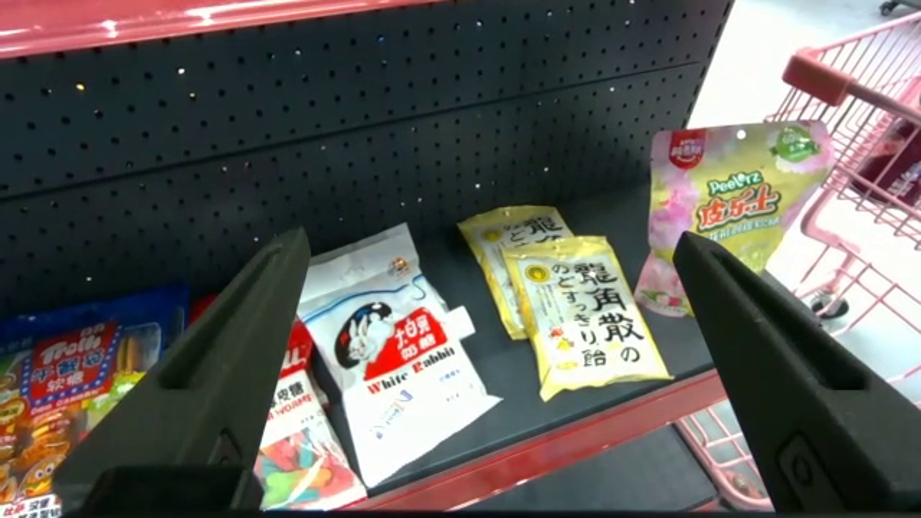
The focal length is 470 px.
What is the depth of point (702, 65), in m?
0.58
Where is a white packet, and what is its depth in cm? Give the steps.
Location: (371, 314)
Edges: (334, 378), (447, 318)
Span in pixels = √((447 - 334)² + (378 - 318)²) = 128 px
Physical span ≈ 12.0 cm
Depth = focal length × physical span / span in pixels = 470 × 12.0 / 128 = 44.1 cm
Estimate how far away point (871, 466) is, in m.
0.07
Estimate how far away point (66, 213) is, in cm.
43.6
